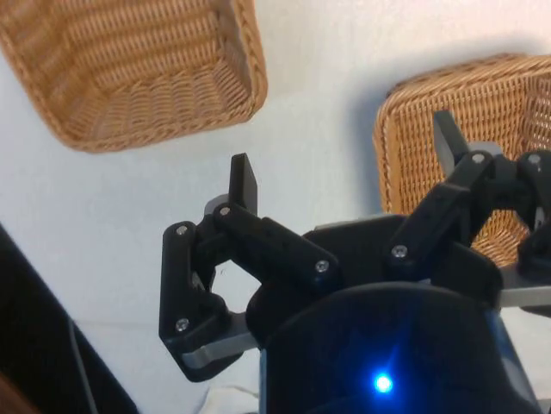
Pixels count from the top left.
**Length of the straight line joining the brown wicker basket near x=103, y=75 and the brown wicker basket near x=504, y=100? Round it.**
16in

